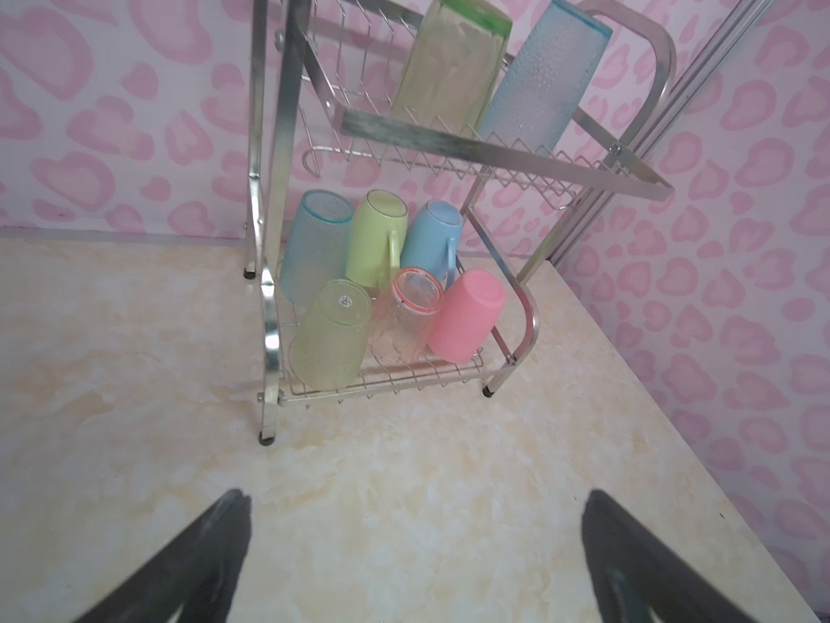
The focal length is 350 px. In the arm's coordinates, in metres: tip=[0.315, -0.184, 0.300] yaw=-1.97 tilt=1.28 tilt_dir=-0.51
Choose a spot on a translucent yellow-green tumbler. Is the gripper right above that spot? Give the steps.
Translucent yellow-green tumbler: at (447, 65)
Going straight down, the gripper lands: below the image
Offset right in the image ≈ 0.014 m
Offset up in the image ≈ 0.287 m
Image right, in the arm's axes = (cos(yaw), sin(yaw)) = (cos(-1.97), sin(-1.97)) = (-0.389, -0.921)
Image up, in the arm's axes = (-sin(yaw), cos(yaw)) = (0.921, -0.389)
Move = offset right × image right + offset up × image up = 0.014 × (-0.389, -0.921) + 0.287 × (0.921, -0.389) = (0.259, -0.125) m
New position = tip + move = (0.315, -0.184) + (0.259, -0.125) = (0.574, -0.309) m
Length of the move = √(0.259² + (-0.125)²) = 0.288 m
Lined up (within 0.02 m)? 0.288 ≥ 0.02, so no
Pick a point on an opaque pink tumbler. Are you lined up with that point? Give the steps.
Opaque pink tumbler: at (466, 315)
Going straight down, the gripper lands: below the image
Offset right in the image ≈ 0.131 m
Offset up in the image ≈ 0.258 m
Image right, in the arm's axes = (cos(yaw), sin(yaw)) = (cos(-1.97), sin(-1.97)) = (-0.389, -0.921)
Image up, in the arm's axes = (-sin(yaw), cos(yaw)) = (0.921, -0.389)
Move = offset right × image right + offset up × image up = 0.131 × (-0.389, -0.921) + 0.258 × (0.921, -0.389) = (0.187, -0.221) m
New position = tip + move = (0.315, -0.184) + (0.187, -0.221) = (0.502, -0.405) m
Length of the move = √(0.187² + (-0.221)²) = 0.289 m
Lined up (within 0.02 m)? 0.289 ≥ 0.02, so no
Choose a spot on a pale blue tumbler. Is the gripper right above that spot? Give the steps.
Pale blue tumbler: at (541, 81)
Going straight down, the gripper lands: below the image
Offset right in the image ≈ 0.100 m
Offset up in the image ≈ 0.317 m
Image right, in the arm's axes = (cos(yaw), sin(yaw)) = (cos(-1.97), sin(-1.97)) = (-0.389, -0.921)
Image up, in the arm's axes = (-sin(yaw), cos(yaw)) = (0.921, -0.389)
Move = offset right × image right + offset up × image up = 0.100 × (-0.389, -0.921) + 0.317 × (0.921, -0.389) = (0.253, -0.215) m
New position = tip + move = (0.315, -0.184) + (0.253, -0.215) = (0.568, -0.399) m
Length of the move = √(0.253² + (-0.215)²) = 0.332 m
Lined up (within 0.02 m)? 0.332 ≥ 0.02, so no
